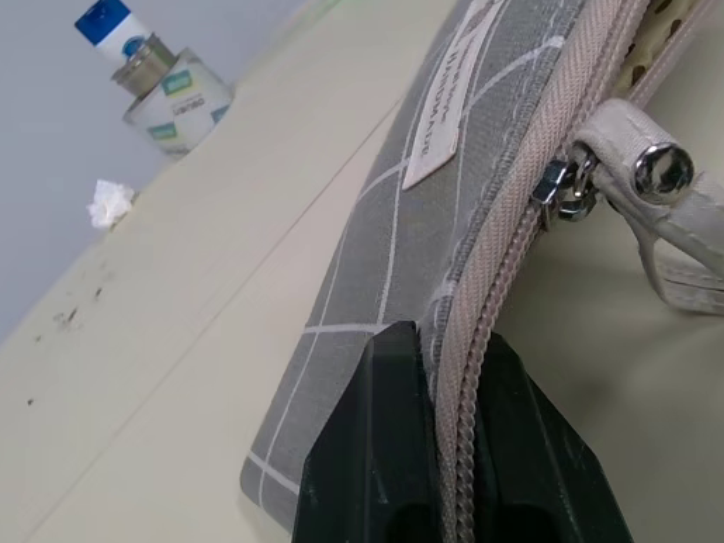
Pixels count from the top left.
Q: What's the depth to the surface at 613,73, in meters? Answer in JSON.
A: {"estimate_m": 0.078}
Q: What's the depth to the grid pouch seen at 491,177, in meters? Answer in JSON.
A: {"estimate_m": 0.081}
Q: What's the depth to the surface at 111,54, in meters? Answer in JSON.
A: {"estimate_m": 0.490}
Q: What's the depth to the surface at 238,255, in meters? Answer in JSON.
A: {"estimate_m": 0.293}
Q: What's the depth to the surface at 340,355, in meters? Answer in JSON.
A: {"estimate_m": 0.134}
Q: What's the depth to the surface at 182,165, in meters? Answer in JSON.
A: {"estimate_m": 0.519}
